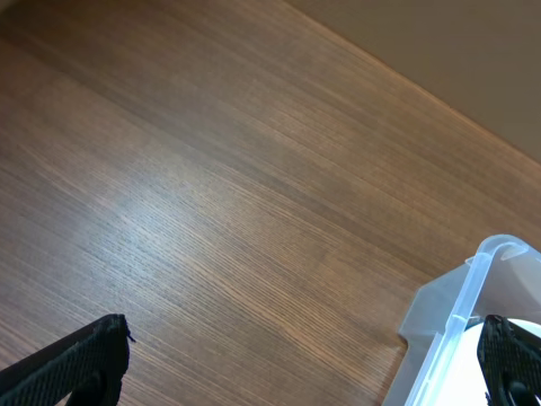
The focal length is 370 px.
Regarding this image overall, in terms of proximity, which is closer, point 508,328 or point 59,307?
point 508,328

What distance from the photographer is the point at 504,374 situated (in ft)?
0.258

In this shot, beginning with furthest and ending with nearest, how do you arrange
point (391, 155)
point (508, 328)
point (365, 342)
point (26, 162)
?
point (391, 155) > point (26, 162) > point (365, 342) > point (508, 328)

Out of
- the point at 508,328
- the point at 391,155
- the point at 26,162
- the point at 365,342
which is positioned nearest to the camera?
the point at 508,328

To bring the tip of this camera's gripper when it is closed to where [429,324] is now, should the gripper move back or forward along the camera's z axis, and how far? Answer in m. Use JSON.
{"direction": "forward", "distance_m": 0.208}

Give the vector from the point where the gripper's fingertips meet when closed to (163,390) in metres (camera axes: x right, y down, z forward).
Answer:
(-0.102, 0.132, 0.236)

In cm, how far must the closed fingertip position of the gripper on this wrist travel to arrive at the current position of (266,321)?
27.8

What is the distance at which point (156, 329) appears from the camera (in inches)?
13.70

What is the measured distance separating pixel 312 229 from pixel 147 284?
0.175 meters

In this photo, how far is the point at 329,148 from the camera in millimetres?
438

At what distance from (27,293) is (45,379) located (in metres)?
0.333

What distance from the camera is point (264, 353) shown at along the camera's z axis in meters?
0.350

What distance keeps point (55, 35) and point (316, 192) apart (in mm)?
355

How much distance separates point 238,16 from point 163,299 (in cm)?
37.3

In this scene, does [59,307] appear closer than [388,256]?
Yes

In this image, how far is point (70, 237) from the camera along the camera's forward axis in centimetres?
37.1

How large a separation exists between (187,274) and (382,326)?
0.673 ft

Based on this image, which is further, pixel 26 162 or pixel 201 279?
pixel 26 162

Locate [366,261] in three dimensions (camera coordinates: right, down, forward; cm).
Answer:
(10.6, 6.4, 39.3)

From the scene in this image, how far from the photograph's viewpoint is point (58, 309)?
0.347 meters

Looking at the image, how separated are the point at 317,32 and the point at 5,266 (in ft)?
1.473

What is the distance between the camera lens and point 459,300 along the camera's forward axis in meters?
0.249

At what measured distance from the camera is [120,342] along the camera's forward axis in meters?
0.097

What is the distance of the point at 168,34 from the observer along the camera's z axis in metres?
0.471

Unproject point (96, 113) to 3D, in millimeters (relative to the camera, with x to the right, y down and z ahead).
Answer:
(-189, -98, 421)

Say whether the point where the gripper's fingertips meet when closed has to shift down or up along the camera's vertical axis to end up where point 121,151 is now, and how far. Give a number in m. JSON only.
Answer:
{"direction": "up", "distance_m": 0.089}

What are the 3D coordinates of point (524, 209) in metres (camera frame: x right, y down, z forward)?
(0.328, 0.008, 0.438)
